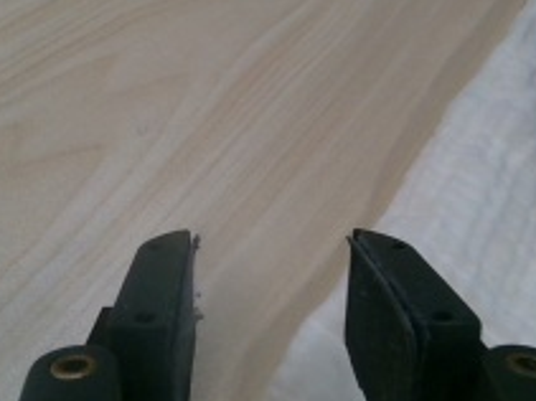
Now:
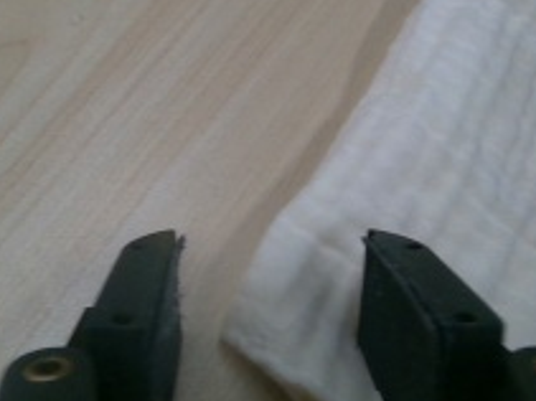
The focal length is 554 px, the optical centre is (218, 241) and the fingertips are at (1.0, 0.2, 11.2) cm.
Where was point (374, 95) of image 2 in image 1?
[393, 215]
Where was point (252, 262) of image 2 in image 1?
[285, 358]
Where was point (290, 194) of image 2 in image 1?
[316, 298]
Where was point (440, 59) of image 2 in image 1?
[450, 190]
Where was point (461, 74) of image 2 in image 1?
[466, 205]
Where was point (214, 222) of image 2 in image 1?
[251, 317]
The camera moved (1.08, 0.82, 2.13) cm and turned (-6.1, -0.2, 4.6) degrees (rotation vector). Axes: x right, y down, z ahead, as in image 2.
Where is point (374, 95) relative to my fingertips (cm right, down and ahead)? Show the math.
Same point in image 1: (393, 215)
Lens distortion: small
With the camera's turn undone = (393, 215) rotated by (6.1, 0.2, -4.6) degrees = (392, 141)
Disparity in y = 141 − 95 = 46 px
Pixels from centre = 141 − 241 = -100 px
Depth = (focal length × move down − pixels from centre × move ahead) ÷ disparity = (554 × 0.82 − (-100) × 2.13) ÷ 46 = (454.28 − (-213)) ÷ 46 = 667.28 ÷ 46 = 14.5 cm
Right of the camera = (x − centre x) × depth ÷ focal length = (374 − 218) × 14.5 ÷ 554 = 4.1 cm
Down from the camera = (y − centre y) × depth ÷ focal length = (95 − 241) × 14.5 ÷ 554 = -3.8 cm
Offset = (right, down, depth) − fingertips = (4.1, -3.8, 14.5) − (1.0, 0.2, 11.2) = (3.1, -4.0, 3.3) cm
Between the fingers? no
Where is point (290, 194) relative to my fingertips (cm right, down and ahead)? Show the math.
Same point in image 1: (316, 298)
Lens distortion: small
With the camera's turn undone = (316, 298) rotated by (6.1, 0.2, -4.6) degrees = (319, 231)
Disparity in y = 231 − 194 = 37 px
Pixels from centre = 231 − 241 = -10 px
Depth = (focal length × move down − pixels from centre × move ahead) ÷ disparity = (554 × 0.82 − (-10) × 2.13) ÷ 37 = (454.28 − (-21.3)) ÷ 37 = 475.58 ÷ 37 = 12.9 cm
Right of the camera = (x − centre x) × depth ÷ focal length = (290 − 218) × 12.9 ÷ 554 = 1.7 cm
Down from the camera = (y − centre y) × depth ÷ focal length = (194 − 241) × 12.9 ÷ 554 = -1.1 cm
Offset = (right, down, depth) − fingertips = (1.7, -1.1, 12.9) − (1.0, 0.2, 11.2) = (0.7, -1.3, 1.7) cm
Between the fingers? no
